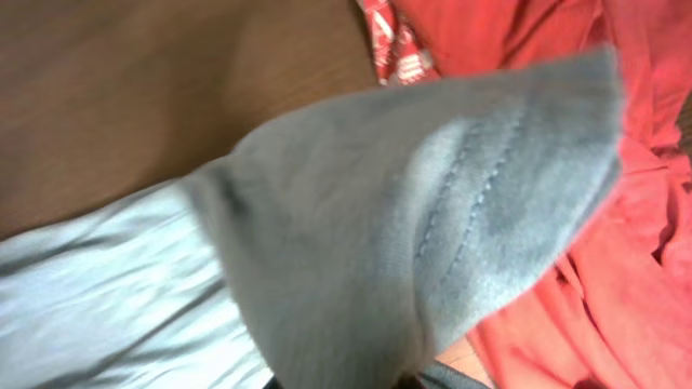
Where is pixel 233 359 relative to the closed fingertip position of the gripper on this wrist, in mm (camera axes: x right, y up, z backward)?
(-96, -111, -211)

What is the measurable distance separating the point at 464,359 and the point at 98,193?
346 mm

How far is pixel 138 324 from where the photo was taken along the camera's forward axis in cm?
31.2

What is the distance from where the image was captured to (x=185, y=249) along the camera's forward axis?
304 millimetres

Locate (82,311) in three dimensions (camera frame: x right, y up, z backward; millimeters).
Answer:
(-237, -108, -316)

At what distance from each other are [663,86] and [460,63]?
14.5cm

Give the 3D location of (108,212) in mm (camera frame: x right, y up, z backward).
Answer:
(-208, -17, -309)

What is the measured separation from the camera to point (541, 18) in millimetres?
228

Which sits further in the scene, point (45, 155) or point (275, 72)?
point (45, 155)

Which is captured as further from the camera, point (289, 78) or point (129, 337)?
point (129, 337)

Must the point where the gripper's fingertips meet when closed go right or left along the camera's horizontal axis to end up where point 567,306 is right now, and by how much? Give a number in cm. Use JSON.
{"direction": "right", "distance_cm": 16.2}

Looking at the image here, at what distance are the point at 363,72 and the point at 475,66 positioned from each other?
0.286ft

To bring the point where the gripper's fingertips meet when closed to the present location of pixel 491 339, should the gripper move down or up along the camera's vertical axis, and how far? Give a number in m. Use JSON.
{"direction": "down", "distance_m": 0.078}

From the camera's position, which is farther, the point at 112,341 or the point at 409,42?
the point at 112,341

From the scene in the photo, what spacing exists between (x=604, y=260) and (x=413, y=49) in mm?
205

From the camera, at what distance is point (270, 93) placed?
29.1 cm

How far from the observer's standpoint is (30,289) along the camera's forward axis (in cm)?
31.9

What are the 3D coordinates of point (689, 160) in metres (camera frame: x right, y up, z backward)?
(0.257, 0.024, -0.258)

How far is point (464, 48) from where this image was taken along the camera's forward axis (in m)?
0.236

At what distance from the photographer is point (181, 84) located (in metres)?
0.297

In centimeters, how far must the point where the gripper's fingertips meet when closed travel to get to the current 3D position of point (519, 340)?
22.9

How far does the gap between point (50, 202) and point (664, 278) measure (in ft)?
1.662

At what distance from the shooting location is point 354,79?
0.933ft

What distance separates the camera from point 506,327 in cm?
26.4

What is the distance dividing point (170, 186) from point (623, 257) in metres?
0.359
